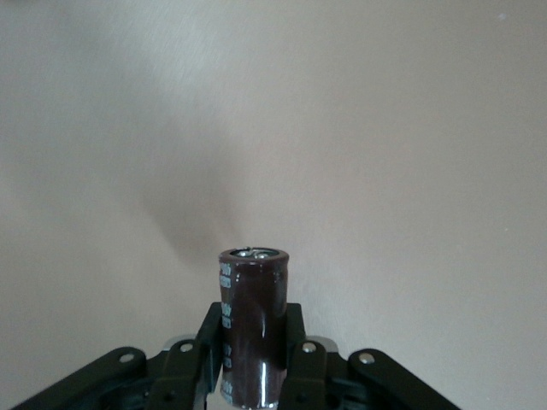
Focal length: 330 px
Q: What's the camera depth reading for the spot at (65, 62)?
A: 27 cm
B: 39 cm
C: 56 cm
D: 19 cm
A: D
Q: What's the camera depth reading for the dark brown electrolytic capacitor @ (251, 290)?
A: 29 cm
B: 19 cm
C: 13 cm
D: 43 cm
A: C
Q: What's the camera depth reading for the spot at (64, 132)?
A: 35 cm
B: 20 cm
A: B
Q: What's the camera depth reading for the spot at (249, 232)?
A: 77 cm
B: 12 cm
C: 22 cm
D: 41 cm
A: C
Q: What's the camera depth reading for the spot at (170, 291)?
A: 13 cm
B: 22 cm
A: B
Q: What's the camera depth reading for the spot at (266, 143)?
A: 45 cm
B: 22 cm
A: B
